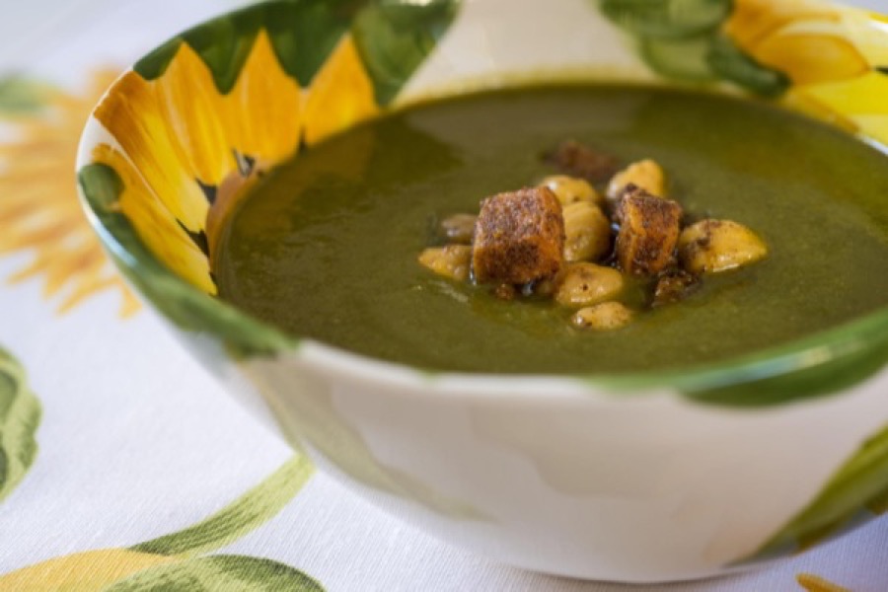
Operator: What's the grasp width for the crouton at (x=518, y=237)?
Robot: 0.014 meters
Operator: Estimate the physical length of the chickpea at (x=718, y=247) from the picture.
Robot: 0.013 meters
Operator: What is the Euclidean distance between the chickpea at (x=718, y=247) and the crouton at (x=518, y=237)?
A: 0.030 meters
B: 0.017 meters
Robot: A
